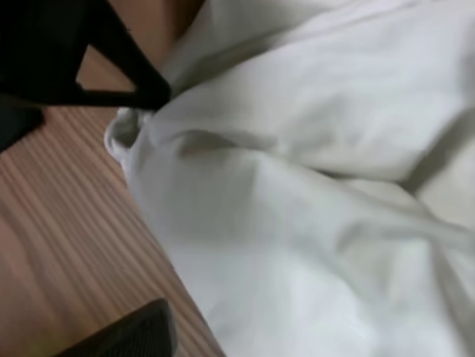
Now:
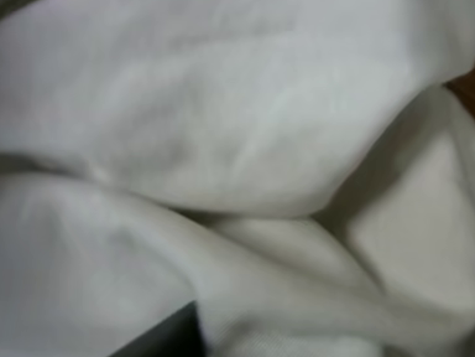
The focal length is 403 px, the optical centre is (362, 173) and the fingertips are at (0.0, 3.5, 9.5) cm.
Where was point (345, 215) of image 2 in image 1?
[415, 184]
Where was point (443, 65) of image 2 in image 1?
out of view
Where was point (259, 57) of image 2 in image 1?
[373, 90]
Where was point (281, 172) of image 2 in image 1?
[380, 151]
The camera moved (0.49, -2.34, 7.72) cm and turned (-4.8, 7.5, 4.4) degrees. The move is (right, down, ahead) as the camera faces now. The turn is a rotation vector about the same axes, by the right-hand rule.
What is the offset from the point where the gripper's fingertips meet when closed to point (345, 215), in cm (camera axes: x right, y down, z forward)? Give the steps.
Same point in image 1: (415, 184)
Lens distortion: small
With the camera's turn undone = (415, 184) rotated by (4.8, -7.5, -4.4) degrees = (361, 148)
Shift in y = 148 - 215 = -67 px
Pixels from centre = 148 - 173 = -25 px
Depth = (focal length * move down - pixels from centre * move ahead) / shift = (403 * (-2.34) - (-25) * 7.72) / (-67) = (-943.02 - (-193)) / (-67) = -750.02 / (-67) = 11.2 cm
Right of the camera = (x - centre x) * depth / focal length = (345 - 362) * 11.2 / 403 = -0.5 cm
Down from the camera = (y - centre y) * depth / focal length = (215 - 173) * 11.2 / 403 = 1.2 cm
From the fingertips = (right, down, depth) - fingertips = (-0.5, 1.2, 11.2) - (0.0, 3.5, 9.5) = (-0.5, -2.3, 1.7) cm
Would closing now pinch that exact spot? no
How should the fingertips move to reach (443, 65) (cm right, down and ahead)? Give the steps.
Same point in image 1: out of view, so can't triangulate
Estimated depth ≈ 9.2 cm
Right of the camera = (x - centre x) * depth / focal length = (443 - 362) * 9.2 / 403 = 1.8 cm
Down from the camera = (y - centre y) * depth / focal length = (65 - 173) * 9.2 / 403 = -2.5 cm
From the fingertips = (right, down, depth) - fingertips = (1.8, -2.5, 9.2) - (0.0, 3.5, 9.5) = (1.8, -6.0, -0.3) cm
Would closing now pinch that exact spot? no
